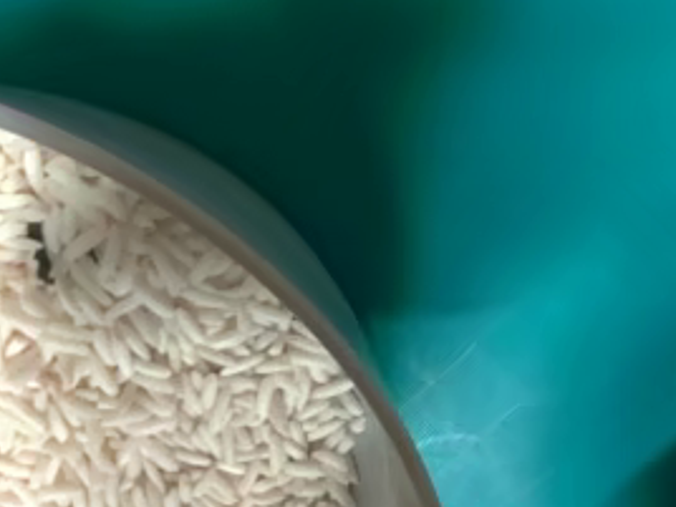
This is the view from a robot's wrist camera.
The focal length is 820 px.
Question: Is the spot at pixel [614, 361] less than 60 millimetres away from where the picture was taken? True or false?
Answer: False

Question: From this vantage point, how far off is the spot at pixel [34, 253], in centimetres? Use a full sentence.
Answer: The estimated depth of the spot at pixel [34, 253] from the camera is 12.1 centimetres.

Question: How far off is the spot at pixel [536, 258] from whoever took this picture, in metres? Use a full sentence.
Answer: The spot at pixel [536, 258] sits 0.116 metres from the camera.

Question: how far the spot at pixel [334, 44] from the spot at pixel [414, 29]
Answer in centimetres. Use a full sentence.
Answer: distance from the spot at pixel [334, 44] to the spot at pixel [414, 29] is roughly 1.1 centimetres

